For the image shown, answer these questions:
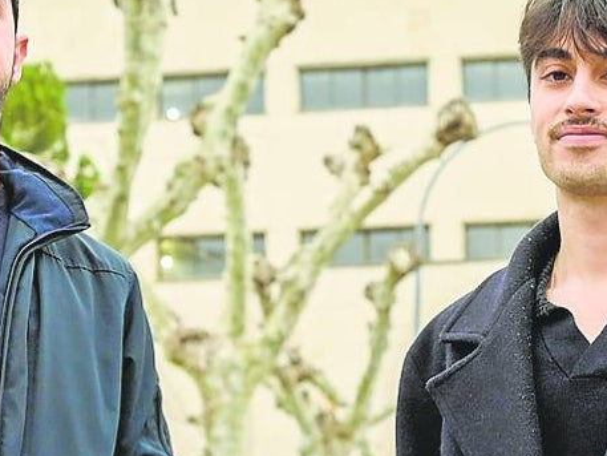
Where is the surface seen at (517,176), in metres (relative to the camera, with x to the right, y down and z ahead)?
(5.02, -1.22, 49.20)

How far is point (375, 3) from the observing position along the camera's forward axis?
2024 inches

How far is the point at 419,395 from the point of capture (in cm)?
376

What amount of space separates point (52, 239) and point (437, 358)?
73cm

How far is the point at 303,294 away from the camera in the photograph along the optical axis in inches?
782

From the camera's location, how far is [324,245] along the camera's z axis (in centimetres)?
2003

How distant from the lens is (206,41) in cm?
5076

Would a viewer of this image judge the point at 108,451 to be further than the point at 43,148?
No

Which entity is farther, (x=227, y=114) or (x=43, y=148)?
(x=43, y=148)

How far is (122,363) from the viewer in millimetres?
3920

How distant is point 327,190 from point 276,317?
2967 centimetres

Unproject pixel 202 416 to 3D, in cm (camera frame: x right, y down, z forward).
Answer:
(-92, 172, 1894)

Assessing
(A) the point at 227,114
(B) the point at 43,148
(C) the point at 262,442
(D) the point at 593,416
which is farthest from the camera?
(C) the point at 262,442

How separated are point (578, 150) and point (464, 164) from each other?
1793 inches

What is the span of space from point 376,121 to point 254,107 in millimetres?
2980

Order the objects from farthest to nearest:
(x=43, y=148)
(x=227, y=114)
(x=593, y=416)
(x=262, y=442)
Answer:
(x=262, y=442), (x=43, y=148), (x=227, y=114), (x=593, y=416)

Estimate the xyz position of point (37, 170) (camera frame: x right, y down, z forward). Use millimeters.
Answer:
(-511, -110, 3995)

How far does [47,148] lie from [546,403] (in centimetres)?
2517

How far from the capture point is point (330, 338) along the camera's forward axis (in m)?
46.8

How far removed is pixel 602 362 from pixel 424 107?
47531 millimetres

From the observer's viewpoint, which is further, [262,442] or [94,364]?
[262,442]

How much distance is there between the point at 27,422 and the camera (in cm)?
356

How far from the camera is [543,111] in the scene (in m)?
3.52
